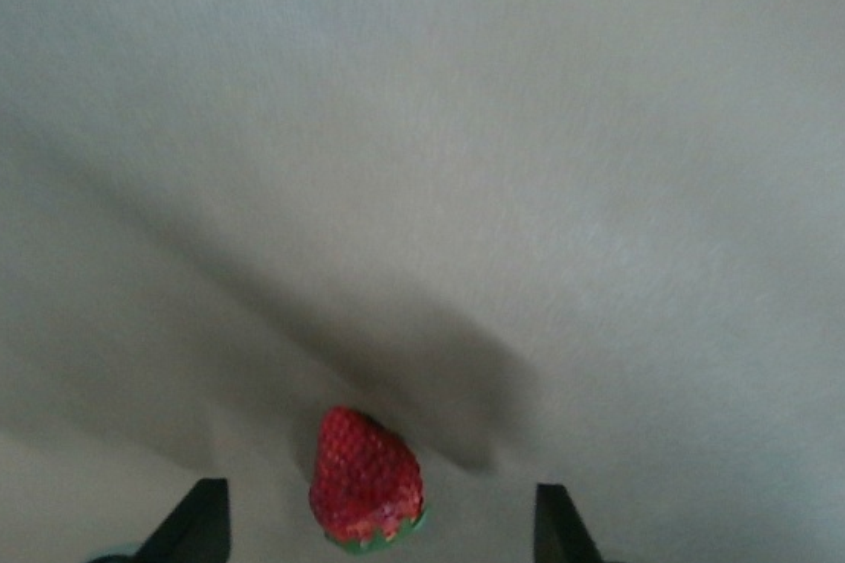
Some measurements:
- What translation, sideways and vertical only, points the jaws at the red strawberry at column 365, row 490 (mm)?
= 4 to the left; 13 up
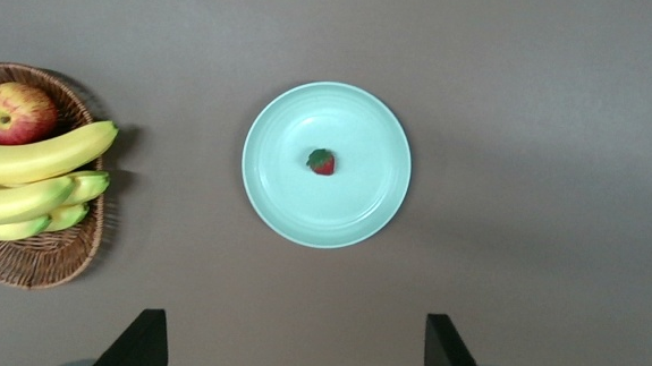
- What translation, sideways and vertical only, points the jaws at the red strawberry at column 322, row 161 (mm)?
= 7 to the right; 44 up
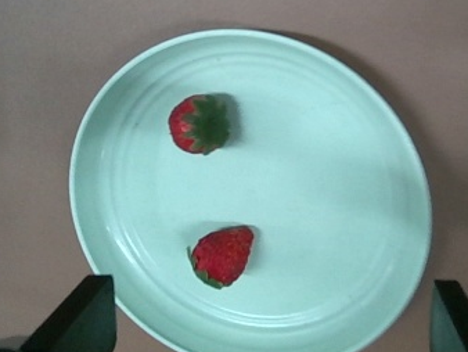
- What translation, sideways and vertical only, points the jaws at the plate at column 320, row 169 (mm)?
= 17 to the right; 17 up
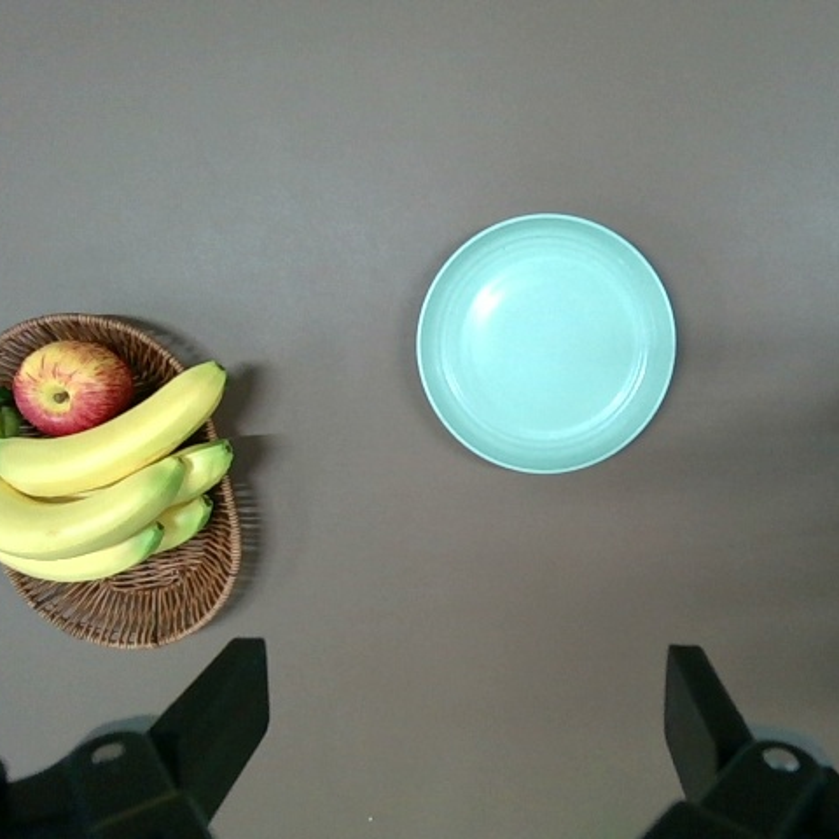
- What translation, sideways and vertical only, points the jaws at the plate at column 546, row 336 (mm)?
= 38 to the right; 101 up
